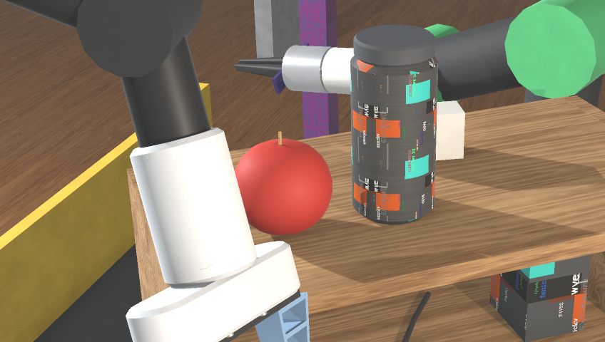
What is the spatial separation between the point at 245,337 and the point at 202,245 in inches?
19.03

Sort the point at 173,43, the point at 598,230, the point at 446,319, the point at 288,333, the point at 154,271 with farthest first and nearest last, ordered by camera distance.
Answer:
the point at 446,319 > the point at 154,271 > the point at 598,230 > the point at 288,333 > the point at 173,43

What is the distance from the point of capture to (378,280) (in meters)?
0.742

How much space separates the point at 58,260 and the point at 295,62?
0.427 meters

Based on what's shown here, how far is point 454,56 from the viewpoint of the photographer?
1214mm

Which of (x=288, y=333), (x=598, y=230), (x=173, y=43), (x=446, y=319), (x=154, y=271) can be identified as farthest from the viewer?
(x=446, y=319)

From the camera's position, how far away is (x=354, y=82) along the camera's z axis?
0.782m

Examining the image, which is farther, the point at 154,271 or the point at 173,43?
the point at 154,271

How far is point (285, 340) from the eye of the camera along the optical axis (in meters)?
0.612

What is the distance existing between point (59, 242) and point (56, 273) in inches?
1.69

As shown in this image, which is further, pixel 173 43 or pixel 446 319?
pixel 446 319

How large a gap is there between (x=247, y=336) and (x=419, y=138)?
0.333 meters

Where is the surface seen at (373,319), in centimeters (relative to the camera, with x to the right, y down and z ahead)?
(7.2, 15.0, 103.9)

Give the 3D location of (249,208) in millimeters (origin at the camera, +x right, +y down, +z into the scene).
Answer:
(-40, 28, 778)

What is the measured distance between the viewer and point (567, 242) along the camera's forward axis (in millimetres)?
785

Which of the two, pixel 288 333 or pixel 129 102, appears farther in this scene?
pixel 288 333

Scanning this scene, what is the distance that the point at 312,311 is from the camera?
73.4 cm

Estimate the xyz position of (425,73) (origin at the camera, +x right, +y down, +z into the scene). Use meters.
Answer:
(0.091, -0.072, 0.766)

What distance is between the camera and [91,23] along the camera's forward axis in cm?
54.0

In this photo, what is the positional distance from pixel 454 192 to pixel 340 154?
4.94 inches

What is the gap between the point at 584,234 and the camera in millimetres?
793

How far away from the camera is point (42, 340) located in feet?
4.564

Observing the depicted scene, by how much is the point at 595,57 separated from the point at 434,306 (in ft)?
1.004
